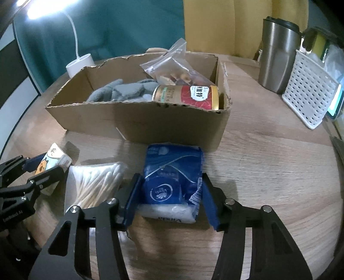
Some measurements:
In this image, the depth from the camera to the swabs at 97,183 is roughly 10 cm.
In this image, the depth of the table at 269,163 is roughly 13 cm.
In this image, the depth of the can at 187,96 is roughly 11 cm.
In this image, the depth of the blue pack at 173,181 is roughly 11 cm.
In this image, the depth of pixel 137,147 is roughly 16 cm.
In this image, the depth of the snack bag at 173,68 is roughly 15 cm.
